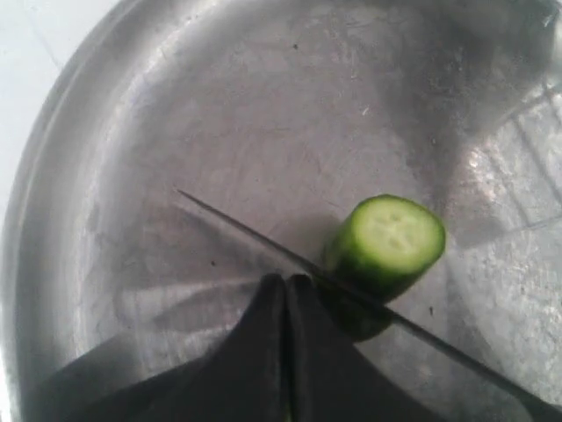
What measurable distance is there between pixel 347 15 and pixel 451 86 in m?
0.049

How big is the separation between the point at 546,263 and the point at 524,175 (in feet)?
0.109

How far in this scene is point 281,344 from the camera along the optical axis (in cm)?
8.7

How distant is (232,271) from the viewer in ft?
0.416

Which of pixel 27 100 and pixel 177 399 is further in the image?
pixel 27 100

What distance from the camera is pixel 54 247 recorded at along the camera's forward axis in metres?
0.114

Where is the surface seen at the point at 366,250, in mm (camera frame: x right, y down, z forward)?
(25, 17, 124)

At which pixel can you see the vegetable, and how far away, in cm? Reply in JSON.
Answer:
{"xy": [386, 242], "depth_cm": 12.5}

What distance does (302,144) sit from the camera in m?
0.146

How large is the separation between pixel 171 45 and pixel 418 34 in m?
0.096

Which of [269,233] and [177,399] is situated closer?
[177,399]

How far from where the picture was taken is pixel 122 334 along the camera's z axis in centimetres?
11.3

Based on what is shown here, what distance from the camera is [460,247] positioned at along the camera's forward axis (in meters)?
0.151

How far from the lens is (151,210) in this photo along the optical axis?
12.6 cm

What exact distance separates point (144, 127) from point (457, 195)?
0.109 meters

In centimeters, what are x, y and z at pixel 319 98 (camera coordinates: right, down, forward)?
(1.4, -3.3, 15.3)

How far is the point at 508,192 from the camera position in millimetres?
160

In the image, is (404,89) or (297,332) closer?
(297,332)
